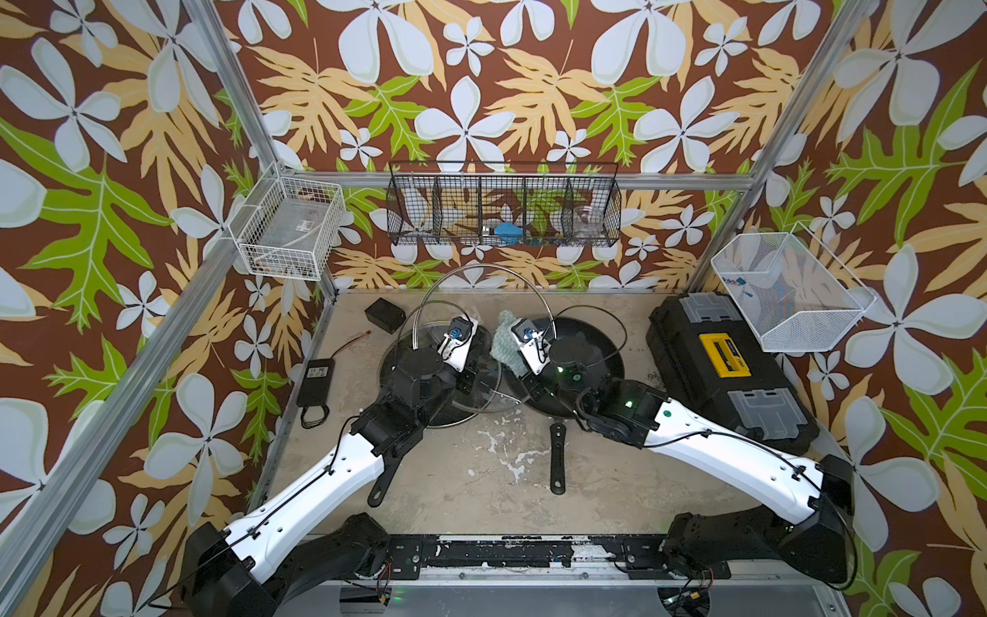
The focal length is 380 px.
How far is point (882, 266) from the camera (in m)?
0.638
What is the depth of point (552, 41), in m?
0.732
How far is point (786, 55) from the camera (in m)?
0.767
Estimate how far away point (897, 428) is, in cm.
61.4
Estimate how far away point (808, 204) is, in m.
0.800
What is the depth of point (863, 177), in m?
0.680
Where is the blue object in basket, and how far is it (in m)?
(510, 232), 0.952 m
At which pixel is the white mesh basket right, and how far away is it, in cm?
(796, 295), 83.2 cm
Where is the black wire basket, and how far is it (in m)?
(528, 205), 0.996 m
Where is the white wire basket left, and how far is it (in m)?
(289, 227), 0.871 m
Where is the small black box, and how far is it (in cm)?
(393, 316), 111.6 cm
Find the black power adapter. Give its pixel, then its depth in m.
(316, 383), 1.001 m
